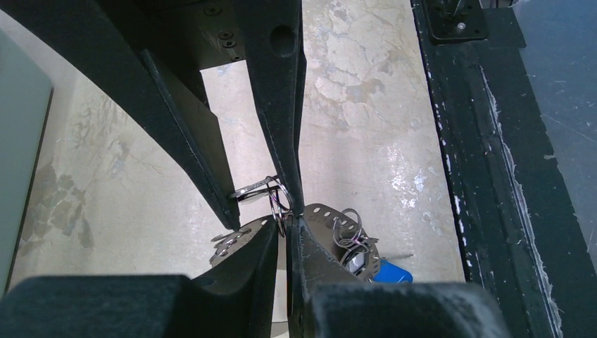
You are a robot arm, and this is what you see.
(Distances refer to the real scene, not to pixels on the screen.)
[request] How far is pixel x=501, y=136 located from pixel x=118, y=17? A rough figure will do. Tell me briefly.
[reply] Looks like 36 centimeters.
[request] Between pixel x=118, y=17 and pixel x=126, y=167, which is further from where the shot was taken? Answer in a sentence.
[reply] It's pixel x=126, y=167.
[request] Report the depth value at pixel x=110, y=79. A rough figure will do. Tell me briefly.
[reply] 9 centimeters.
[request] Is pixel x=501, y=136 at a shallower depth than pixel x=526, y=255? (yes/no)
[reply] No.
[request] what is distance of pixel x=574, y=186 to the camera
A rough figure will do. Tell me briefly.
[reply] Roughly 30 centimeters from the viewpoint.
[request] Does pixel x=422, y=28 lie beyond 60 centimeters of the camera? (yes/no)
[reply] No.
